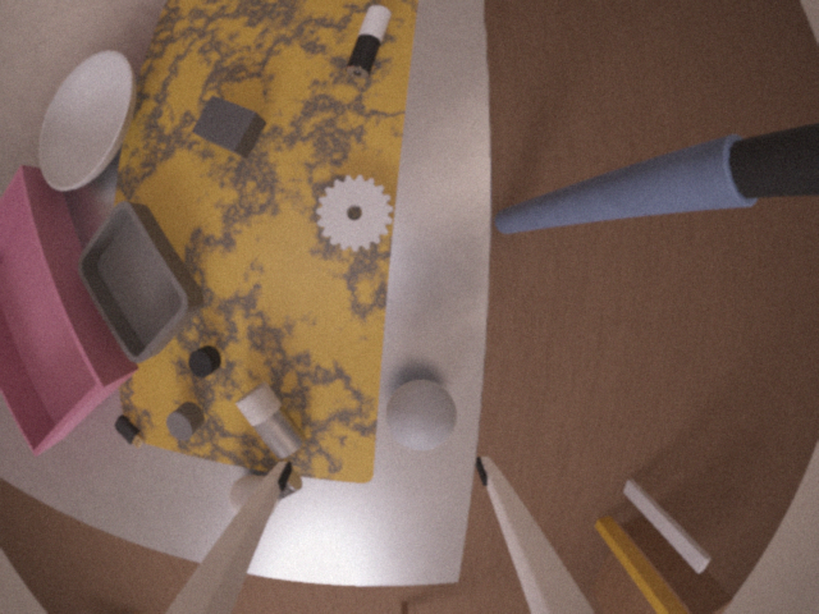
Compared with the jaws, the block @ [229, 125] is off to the left.
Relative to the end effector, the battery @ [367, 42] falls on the left.
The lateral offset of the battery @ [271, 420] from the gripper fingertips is 97 mm to the left.
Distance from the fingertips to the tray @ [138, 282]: 288 mm.
